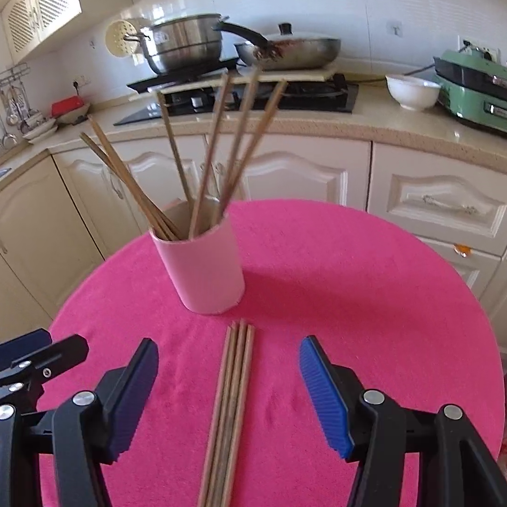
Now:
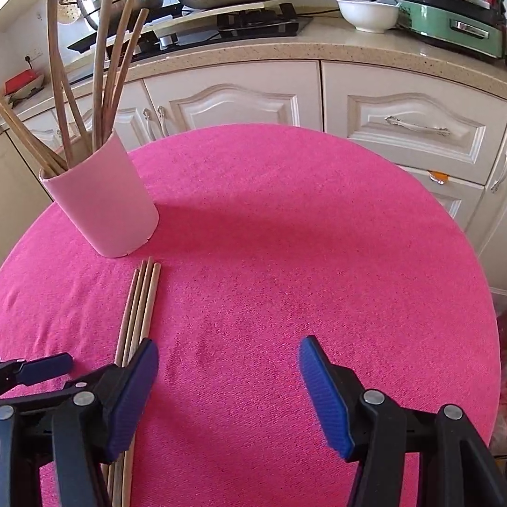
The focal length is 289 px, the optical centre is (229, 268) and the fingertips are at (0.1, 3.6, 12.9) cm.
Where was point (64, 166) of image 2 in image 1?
[173, 230]
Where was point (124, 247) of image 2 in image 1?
[216, 307]
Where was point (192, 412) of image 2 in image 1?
[287, 448]
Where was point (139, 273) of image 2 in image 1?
[233, 332]
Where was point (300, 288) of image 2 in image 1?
[367, 353]
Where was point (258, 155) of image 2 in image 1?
[326, 235]
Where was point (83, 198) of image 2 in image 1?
[193, 264]
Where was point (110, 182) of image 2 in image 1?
[220, 253]
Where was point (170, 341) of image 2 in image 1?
[267, 390]
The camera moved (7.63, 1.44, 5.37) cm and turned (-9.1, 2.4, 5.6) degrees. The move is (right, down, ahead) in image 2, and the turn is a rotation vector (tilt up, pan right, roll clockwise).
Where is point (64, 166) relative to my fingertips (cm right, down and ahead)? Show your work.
In image 1: (173, 230)
Lens distortion: too large to triangulate
Depth by eye ~ 22.6 cm
Right of the camera ~ -15.4 cm
Down from the camera ~ -9.5 cm
Offset = (right, down, depth) - fingertips = (-15.4, -9.5, 22.6) - (0.1, 3.6, 12.9) = (-15.5, -13.1, 9.7) cm
Is that point where the fingertips would close? no
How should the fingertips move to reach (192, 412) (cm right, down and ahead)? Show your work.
In image 1: (287, 448)
Lens distortion: too large to triangulate
Depth by eye ~ 17.4 cm
Right of the camera ~ -2.5 cm
Down from the camera ~ 9.6 cm
Offset = (right, down, depth) - fingertips = (-2.5, 9.6, 17.4) - (0.1, 3.6, 12.9) = (-2.6, 6.0, 4.5) cm
Is that point where the fingertips would close? no
